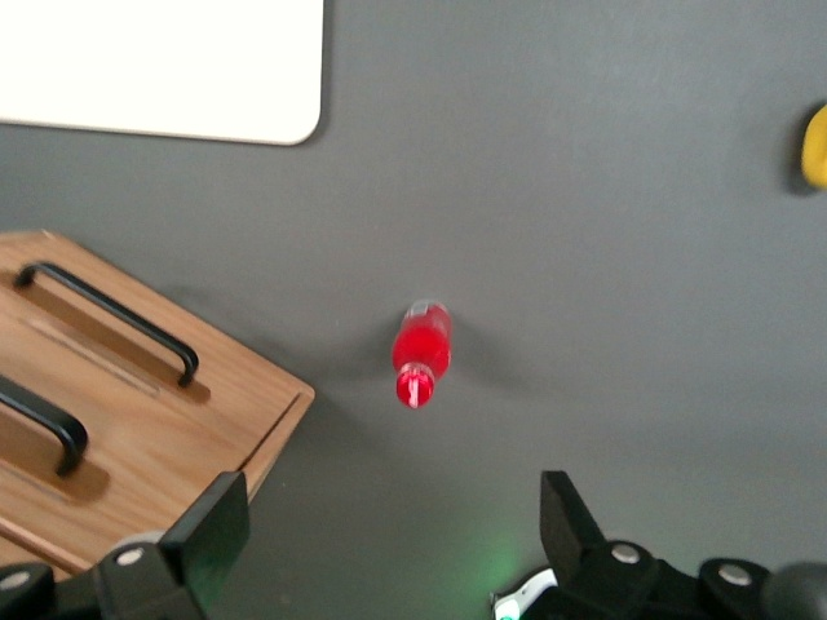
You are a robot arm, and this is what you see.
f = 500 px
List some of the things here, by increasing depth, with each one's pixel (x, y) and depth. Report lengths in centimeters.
wooden drawer box: [155, 443], 35.9 cm
red bottle: [421, 348], 40.9 cm
white board: [235, 70], 48.4 cm

